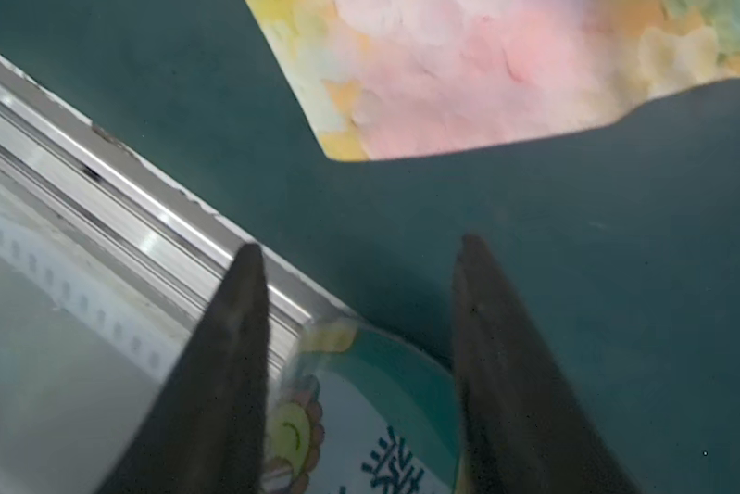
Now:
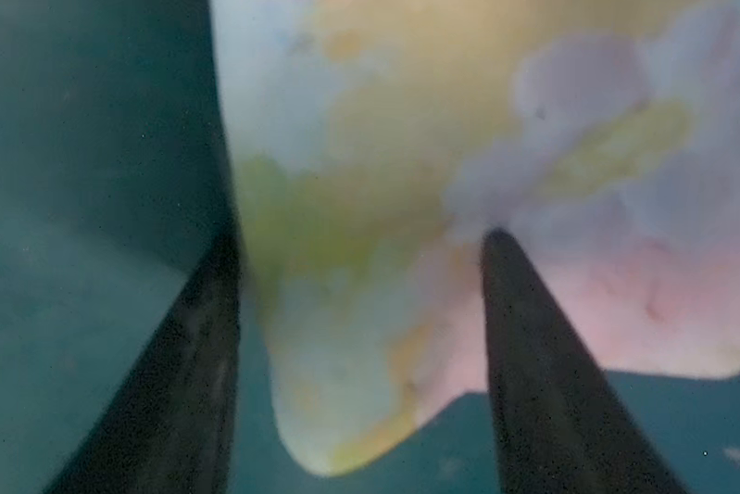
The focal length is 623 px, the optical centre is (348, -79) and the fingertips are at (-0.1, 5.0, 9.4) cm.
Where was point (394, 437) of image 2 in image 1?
[356, 154]
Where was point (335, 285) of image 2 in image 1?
[280, 31]
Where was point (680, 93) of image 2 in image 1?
out of view
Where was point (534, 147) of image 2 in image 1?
out of view
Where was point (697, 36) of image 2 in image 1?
out of view
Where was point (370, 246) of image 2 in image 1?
[289, 9]
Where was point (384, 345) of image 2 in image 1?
[324, 83]
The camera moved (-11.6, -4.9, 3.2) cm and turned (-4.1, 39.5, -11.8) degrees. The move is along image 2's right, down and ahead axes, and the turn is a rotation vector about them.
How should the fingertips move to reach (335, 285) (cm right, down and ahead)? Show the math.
Same point in image 1: (280, 31)
Lens distortion: small
Corrected for the turn = (280, 31) rotated by (4.1, -39.5, 11.8) degrees = (-314, -60)
Disparity in x = -314 - 335 = -649 px
Pixels from centre = -314 - 348 = -662 px
Depth = (focal length * move right - pixels from centre * move ahead) / disparity = (623 * (-11.6) - (-662) * 3.2) / (-649) = (-7226.8 - (-2118.4)) / (-649) = -5108.4 / (-649) = 7.9 cm
Right of the camera: about -0.2 cm
Down from the camera: about 4.3 cm
Offset = (right, down, depth) - fingertips = (-0.2, 4.3, 7.9) - (-0.1, 5.0, 9.4) = (-0.1, -0.7, -1.5) cm
Between the fingers? maybe
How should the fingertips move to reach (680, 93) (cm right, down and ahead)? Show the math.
Same point in image 1: out of view, so can't triangulate
Depth: about 8.4 cm
Right of the camera = (x - centre x) * depth / focal length = (680 - 348) * 8.4 / 623 = 4.5 cm
Down from the camera = (y - centre y) * depth / focal length = (93 - (-79)) * 8.4 / 623 = 2.3 cm
Offset = (right, down, depth) - fingertips = (4.5, 2.3, 8.4) - (-0.1, 5.0, 9.4) = (4.6, -2.7, -1.0) cm
Between the fingers? no
